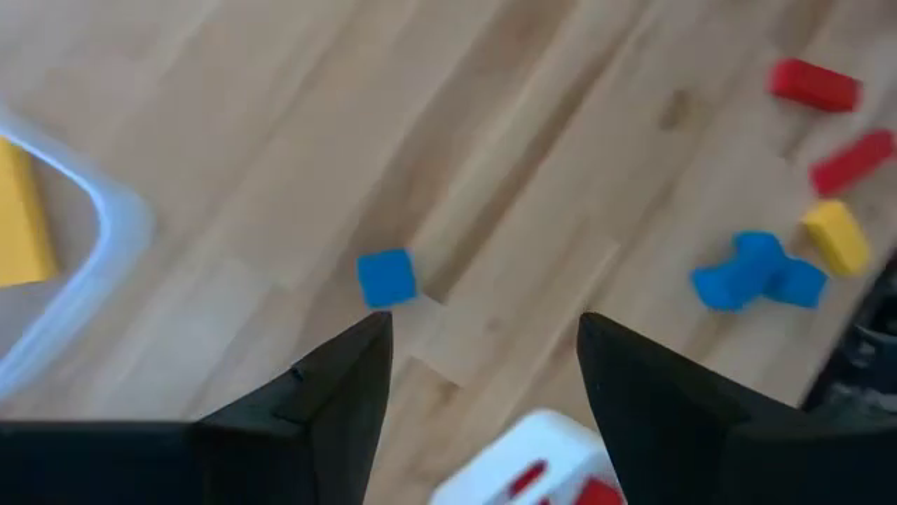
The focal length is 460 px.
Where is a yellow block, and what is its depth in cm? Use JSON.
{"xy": [21, 230], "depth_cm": 23.9}
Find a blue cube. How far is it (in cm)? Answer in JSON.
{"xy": [386, 275], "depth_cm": 28.3}
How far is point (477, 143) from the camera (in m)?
0.315
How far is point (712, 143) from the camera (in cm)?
36.1
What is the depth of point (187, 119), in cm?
27.1
